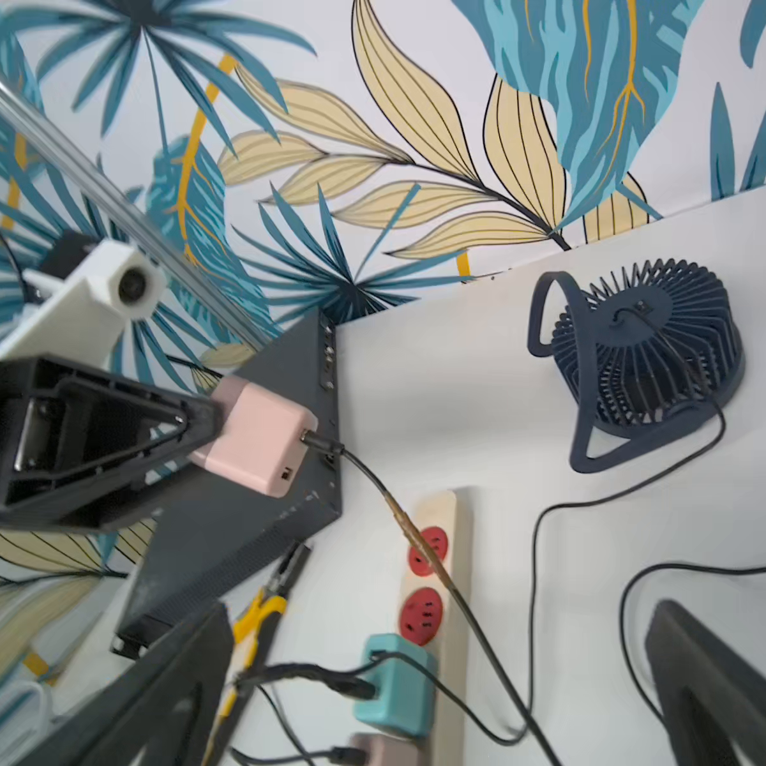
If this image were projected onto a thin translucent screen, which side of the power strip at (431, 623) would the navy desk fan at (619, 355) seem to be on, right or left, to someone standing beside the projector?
right

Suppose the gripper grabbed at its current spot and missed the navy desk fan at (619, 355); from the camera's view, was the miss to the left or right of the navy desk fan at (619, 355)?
left

